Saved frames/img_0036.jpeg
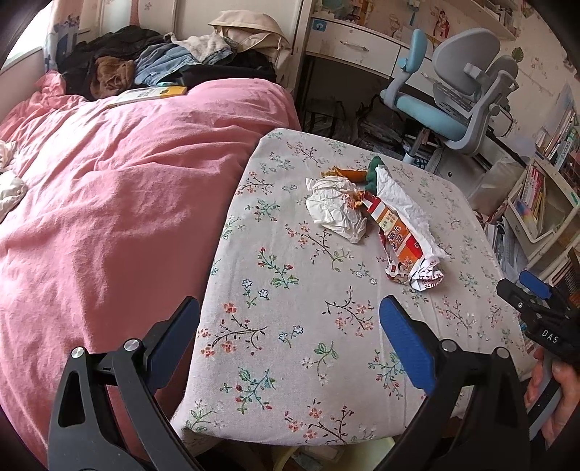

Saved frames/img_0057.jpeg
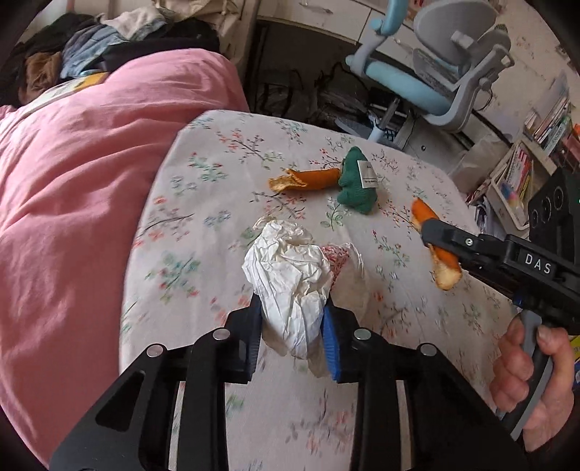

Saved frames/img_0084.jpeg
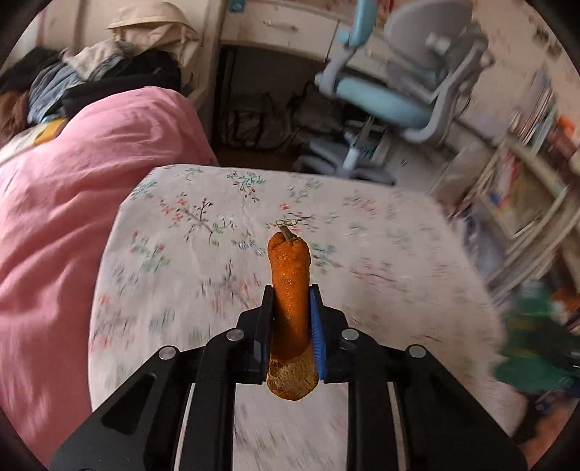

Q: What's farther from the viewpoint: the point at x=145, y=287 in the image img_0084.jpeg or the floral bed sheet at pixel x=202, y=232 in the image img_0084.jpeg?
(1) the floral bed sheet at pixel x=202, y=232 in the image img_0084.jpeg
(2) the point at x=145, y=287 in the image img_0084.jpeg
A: (1) the floral bed sheet at pixel x=202, y=232 in the image img_0084.jpeg
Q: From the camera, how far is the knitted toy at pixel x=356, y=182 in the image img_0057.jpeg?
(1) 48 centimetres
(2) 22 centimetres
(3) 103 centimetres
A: (2) 22 centimetres
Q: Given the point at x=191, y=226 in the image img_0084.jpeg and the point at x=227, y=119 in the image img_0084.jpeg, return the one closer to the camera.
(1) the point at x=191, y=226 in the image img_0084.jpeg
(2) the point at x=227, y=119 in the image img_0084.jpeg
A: (1) the point at x=191, y=226 in the image img_0084.jpeg
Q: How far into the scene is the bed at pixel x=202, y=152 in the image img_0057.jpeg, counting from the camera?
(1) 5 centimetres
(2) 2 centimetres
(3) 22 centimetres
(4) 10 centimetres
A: (3) 22 centimetres
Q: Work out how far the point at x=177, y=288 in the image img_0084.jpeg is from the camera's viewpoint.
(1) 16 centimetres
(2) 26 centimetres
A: (1) 16 centimetres
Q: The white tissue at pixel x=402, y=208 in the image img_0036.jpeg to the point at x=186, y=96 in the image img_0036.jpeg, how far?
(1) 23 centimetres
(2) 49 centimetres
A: (2) 49 centimetres
